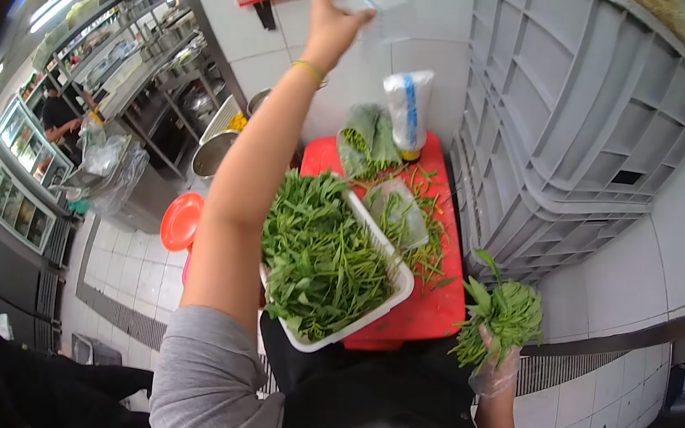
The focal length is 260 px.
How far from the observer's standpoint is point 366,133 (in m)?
0.73

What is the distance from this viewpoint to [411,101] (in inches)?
22.15

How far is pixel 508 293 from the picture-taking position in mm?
290

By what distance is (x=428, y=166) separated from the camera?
78.3 cm

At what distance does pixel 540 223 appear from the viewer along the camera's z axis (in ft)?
1.09

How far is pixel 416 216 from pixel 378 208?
0.11 meters

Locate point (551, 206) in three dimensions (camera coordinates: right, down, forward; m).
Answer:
(0.301, -0.011, 0.282)

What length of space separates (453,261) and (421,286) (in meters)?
0.11

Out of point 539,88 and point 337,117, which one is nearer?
point 539,88

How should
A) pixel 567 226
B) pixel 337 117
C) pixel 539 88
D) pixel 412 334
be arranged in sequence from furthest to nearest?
pixel 337 117 → pixel 412 334 → pixel 567 226 → pixel 539 88

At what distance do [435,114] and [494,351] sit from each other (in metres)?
0.80

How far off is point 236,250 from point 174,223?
46.5 cm

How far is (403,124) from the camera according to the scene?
0.63 meters

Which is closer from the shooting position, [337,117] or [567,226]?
[567,226]

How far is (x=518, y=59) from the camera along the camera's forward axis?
27.7 cm

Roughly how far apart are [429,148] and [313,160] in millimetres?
399

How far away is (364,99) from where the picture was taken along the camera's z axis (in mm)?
905

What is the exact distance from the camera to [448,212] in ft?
2.28

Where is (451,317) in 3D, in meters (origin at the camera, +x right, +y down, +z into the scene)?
(0.272, 0.263, 0.570)

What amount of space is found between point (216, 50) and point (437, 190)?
85.7 cm

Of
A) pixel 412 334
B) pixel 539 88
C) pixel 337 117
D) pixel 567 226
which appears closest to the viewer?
pixel 539 88

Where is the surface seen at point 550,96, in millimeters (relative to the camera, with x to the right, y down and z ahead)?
(264, -152, 223)
